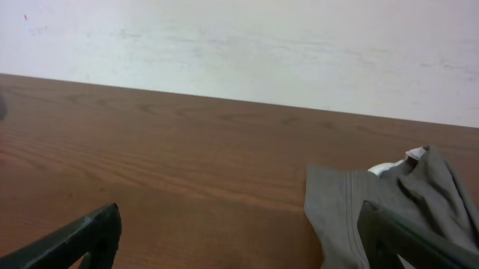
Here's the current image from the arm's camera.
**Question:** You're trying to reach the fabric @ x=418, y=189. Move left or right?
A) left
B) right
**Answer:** B) right

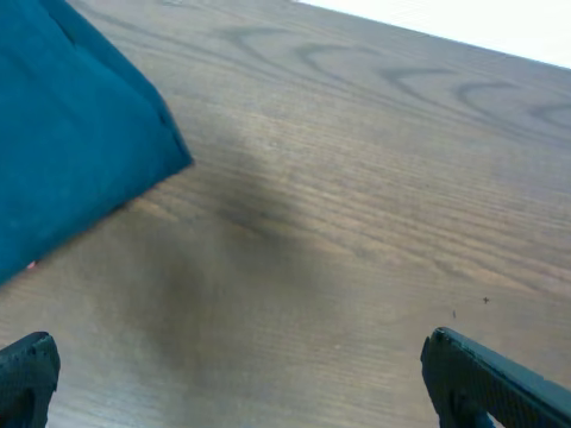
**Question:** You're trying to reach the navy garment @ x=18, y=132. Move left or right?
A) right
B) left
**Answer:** B) left

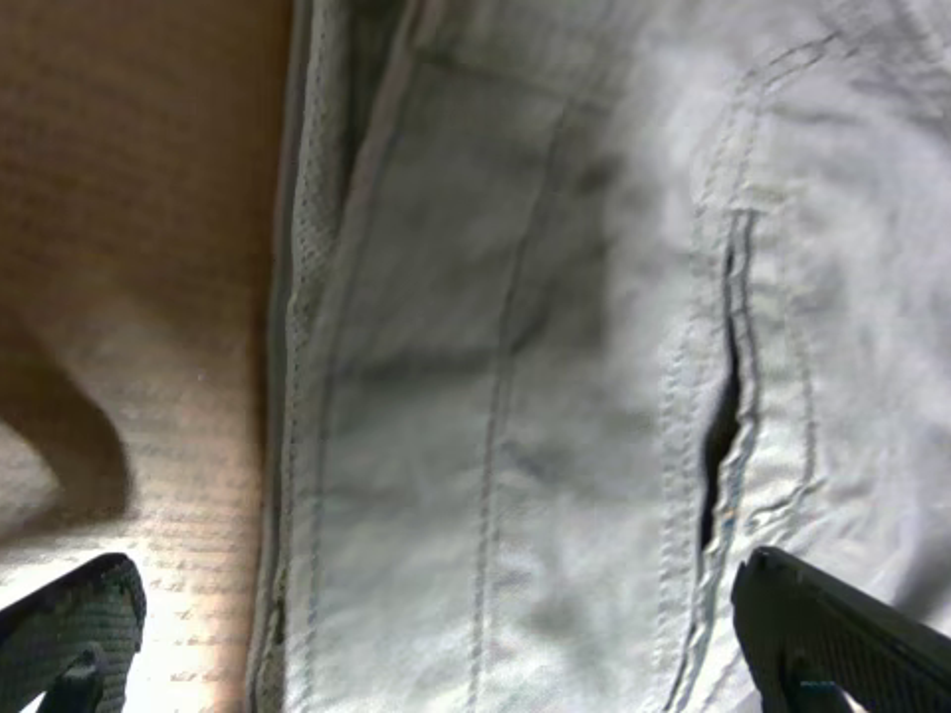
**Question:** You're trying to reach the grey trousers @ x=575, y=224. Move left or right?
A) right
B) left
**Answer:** A) right

